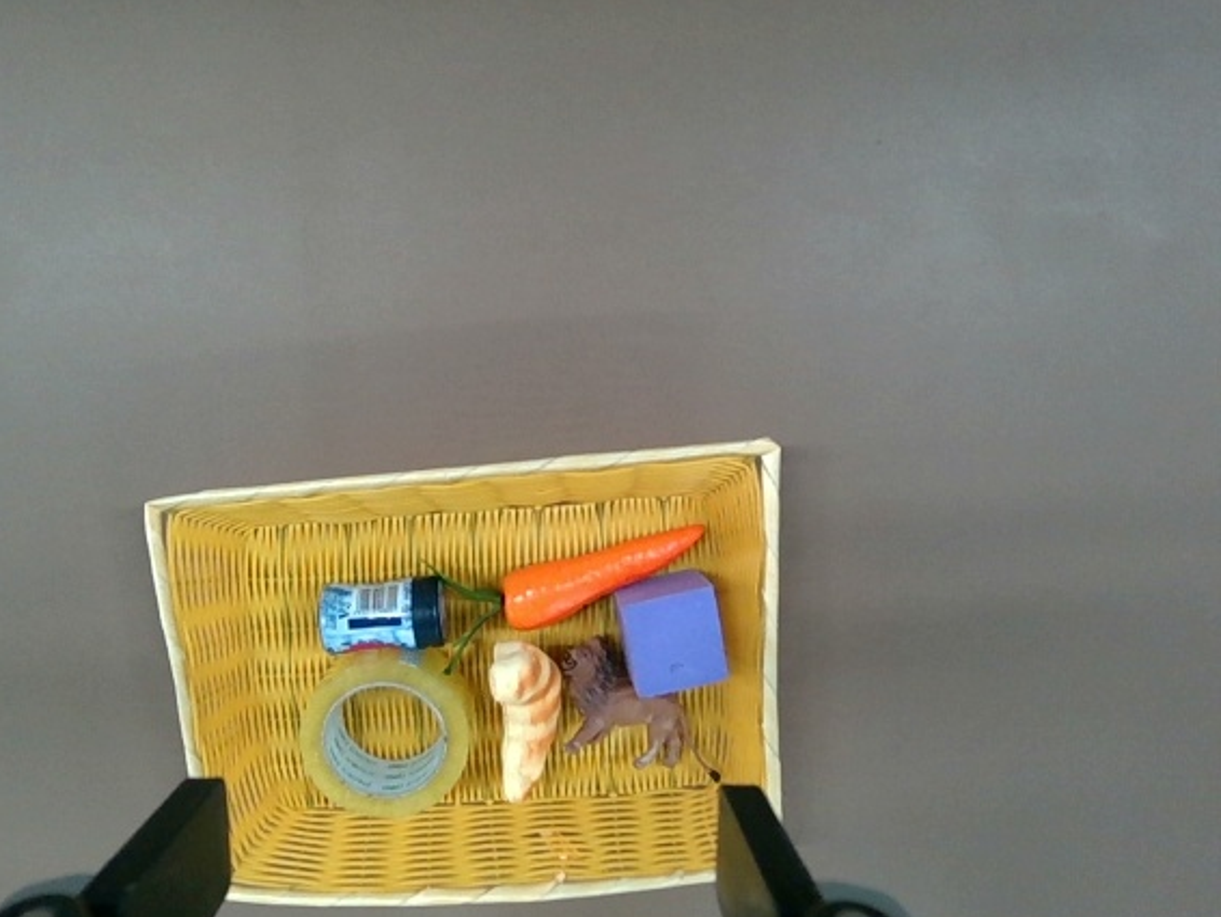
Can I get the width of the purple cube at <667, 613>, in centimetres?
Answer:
My estimate is 6.0 centimetres.
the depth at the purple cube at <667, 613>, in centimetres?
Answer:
Maybe 52.2 centimetres.
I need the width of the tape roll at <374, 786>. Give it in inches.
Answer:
Just about 4.3 inches.
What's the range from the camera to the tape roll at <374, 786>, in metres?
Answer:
Around 0.564 metres.
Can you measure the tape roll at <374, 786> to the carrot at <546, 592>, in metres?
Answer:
Around 0.178 metres, point to point.
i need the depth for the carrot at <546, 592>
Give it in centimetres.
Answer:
Around 54.8 centimetres.
